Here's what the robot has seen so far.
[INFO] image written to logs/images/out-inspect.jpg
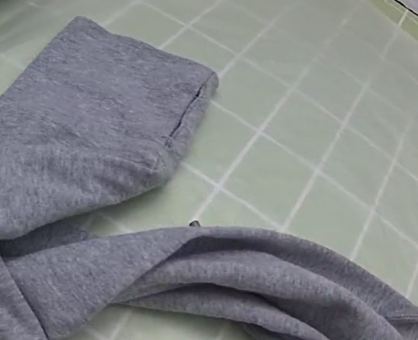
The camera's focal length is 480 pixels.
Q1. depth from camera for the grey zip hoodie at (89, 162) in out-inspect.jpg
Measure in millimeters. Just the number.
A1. 205

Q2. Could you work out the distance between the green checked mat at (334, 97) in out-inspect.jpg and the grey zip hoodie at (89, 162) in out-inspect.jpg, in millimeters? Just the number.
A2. 171

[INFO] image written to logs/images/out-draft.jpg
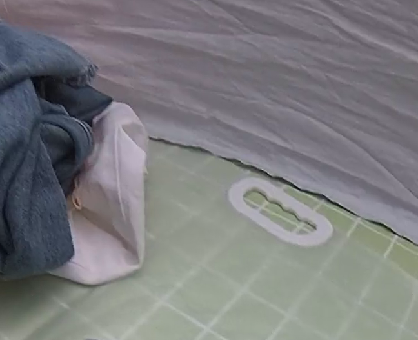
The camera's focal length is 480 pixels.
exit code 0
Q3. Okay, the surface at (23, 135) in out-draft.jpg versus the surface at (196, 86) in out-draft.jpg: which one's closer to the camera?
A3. surface at (23, 135) in out-draft.jpg

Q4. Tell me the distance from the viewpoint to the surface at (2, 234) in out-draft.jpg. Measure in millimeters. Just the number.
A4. 274

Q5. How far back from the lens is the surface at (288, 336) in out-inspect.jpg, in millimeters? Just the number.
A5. 192

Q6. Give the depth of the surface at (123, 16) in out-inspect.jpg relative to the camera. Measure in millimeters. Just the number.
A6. 296

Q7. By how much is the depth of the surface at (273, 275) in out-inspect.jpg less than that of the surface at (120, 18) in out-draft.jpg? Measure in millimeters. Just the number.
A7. 295

